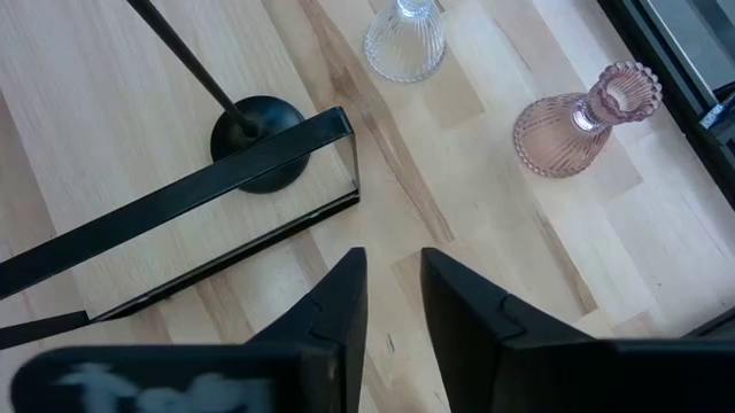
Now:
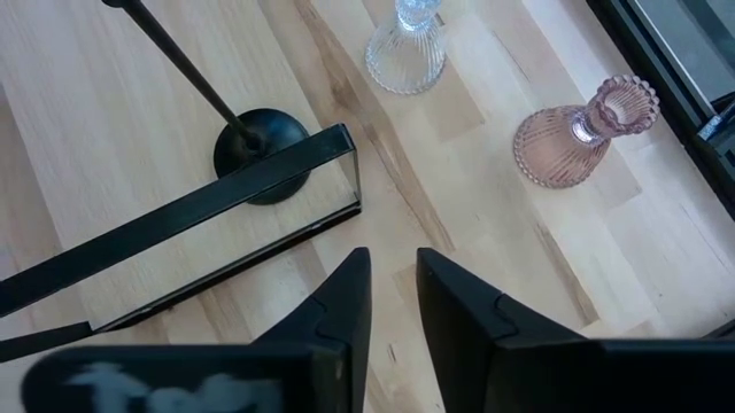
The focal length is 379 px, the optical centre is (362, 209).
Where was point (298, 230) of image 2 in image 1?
[296, 218]
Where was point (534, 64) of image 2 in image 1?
[535, 53]
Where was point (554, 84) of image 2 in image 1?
[555, 72]
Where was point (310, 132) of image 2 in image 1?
[307, 117]
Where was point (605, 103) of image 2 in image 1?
[607, 90]
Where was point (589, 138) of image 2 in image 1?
[590, 126]
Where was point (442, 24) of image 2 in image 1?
[442, 11]
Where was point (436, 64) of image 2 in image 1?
[436, 52]
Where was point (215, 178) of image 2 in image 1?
[210, 163]
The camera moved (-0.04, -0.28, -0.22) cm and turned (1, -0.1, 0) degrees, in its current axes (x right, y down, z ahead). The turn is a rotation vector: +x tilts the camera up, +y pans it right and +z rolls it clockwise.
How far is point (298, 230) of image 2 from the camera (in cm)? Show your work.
Same point in image 1: (296, 218)
Lens distortion: small
Corrected for the turn = (296, 218) rotated by (-1, 0.1, 0) degrees = (297, 225)
Disparity in y = 225 − 230 = -5 px, too small to triangulate
Estimated depth ≈ 25.9 cm
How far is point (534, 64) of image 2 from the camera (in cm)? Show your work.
Same point in image 1: (535, 53)
Lens distortion: small
Corrected for the turn = (535, 53) rotated by (-1, 0.1, 0) degrees = (535, 61)
Disparity in y = 61 − 64 = -3 px, too small to triangulate
Estimated depth ≈ 32.9 cm
